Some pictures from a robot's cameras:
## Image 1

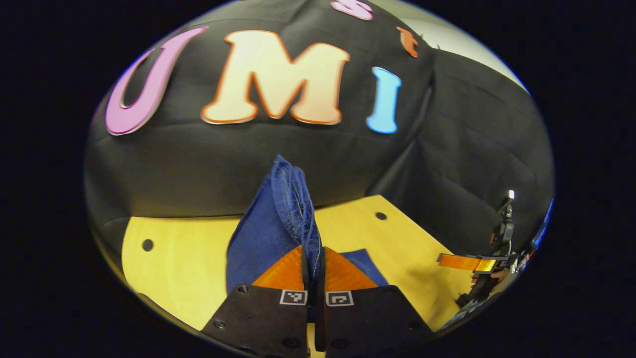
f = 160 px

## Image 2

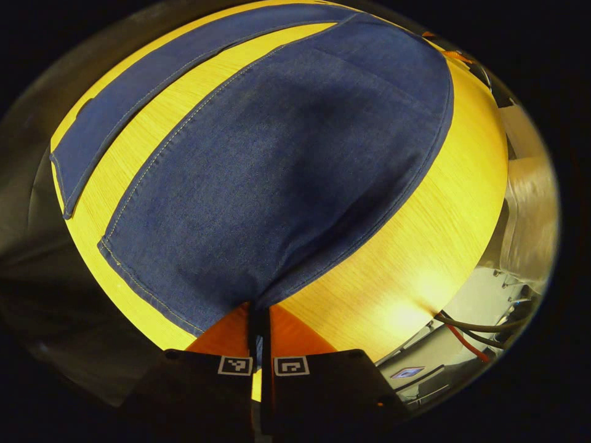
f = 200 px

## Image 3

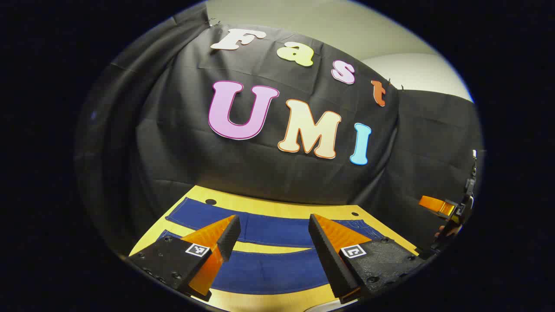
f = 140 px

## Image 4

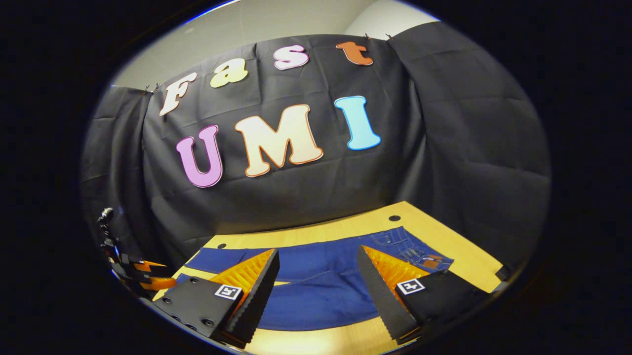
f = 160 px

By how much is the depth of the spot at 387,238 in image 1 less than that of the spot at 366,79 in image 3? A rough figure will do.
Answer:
11 centimeters.
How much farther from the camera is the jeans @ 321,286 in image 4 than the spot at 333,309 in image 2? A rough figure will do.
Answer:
19 centimeters.
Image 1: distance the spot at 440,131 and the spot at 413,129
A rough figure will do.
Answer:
~15 centimeters.
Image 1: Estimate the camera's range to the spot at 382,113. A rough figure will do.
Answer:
~43 centimeters.
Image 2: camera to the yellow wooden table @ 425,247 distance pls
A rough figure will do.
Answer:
~13 centimeters.
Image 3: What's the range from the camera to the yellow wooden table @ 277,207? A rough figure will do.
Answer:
~66 centimeters.
